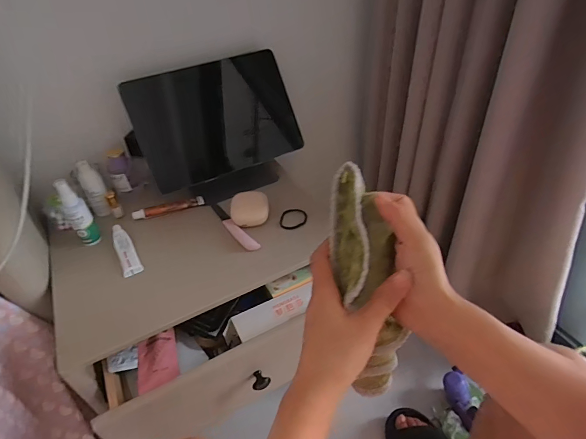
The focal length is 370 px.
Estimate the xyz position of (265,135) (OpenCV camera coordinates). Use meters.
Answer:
(-0.054, -0.167, 0.739)

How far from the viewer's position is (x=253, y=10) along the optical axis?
2.162 ft

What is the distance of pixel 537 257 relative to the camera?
72.5cm

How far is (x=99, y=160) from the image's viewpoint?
643mm

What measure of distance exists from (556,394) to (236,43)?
67.1cm

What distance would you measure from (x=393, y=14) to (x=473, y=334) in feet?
1.983

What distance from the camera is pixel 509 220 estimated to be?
0.751m

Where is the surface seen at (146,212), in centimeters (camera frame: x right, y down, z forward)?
(-26.0, -1.2, 66.0)

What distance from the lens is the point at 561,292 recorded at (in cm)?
70.4

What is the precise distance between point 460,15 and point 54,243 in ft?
2.476

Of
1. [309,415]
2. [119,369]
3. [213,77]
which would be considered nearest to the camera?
[309,415]

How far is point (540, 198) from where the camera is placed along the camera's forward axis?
664 millimetres

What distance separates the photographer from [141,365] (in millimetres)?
547

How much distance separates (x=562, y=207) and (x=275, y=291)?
19.84 inches

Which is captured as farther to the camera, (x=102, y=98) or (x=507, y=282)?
(x=507, y=282)

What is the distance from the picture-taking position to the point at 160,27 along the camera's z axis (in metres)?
0.616

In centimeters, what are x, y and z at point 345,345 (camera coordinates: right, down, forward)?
(4.0, 9.5, 28.1)

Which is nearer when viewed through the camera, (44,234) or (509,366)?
(509,366)

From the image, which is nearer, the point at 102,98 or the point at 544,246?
the point at 102,98

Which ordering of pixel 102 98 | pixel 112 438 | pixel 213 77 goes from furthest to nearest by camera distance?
1. pixel 213 77
2. pixel 102 98
3. pixel 112 438

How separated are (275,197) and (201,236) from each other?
0.146m

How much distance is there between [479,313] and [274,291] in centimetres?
38.2

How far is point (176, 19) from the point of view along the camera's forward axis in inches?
24.49
